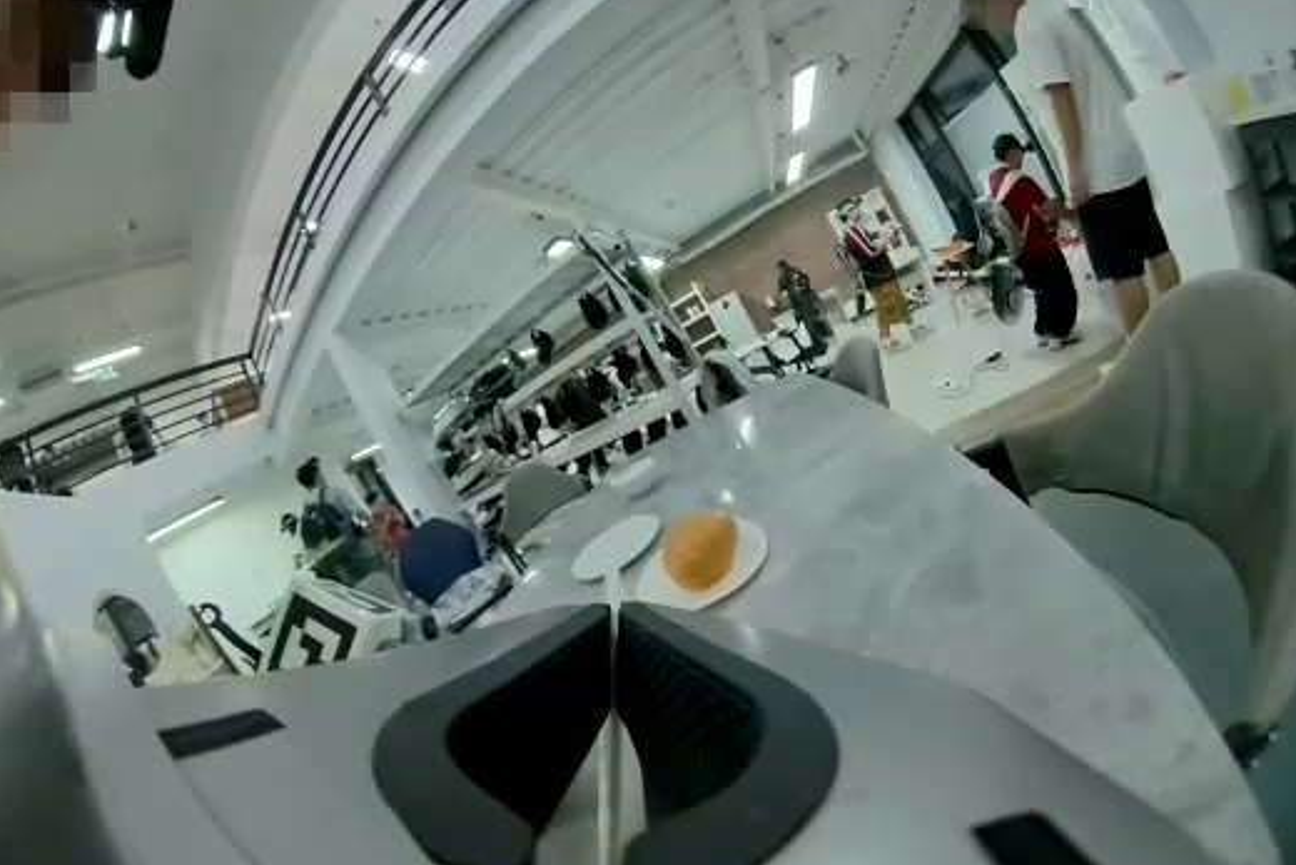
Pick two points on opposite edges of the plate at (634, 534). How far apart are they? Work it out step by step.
Real size: about 15.6 cm
Edges: (574, 572), (658, 523)
Apparent size = sqrt((658 - 574)^2 + (572 - 523)^2) = 97 px
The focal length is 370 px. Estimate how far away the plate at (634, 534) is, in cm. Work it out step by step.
Distance = focal length * real size / apparent size = 370 * 15.6 / 97 = 59.5 cm
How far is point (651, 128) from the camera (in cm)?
267.9
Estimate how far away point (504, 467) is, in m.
2.701
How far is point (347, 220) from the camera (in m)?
1.862
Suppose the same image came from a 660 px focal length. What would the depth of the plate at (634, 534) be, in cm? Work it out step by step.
Distance = focal length * real size / apparent size = 660 * 15.6 / 97 = 106.1 cm
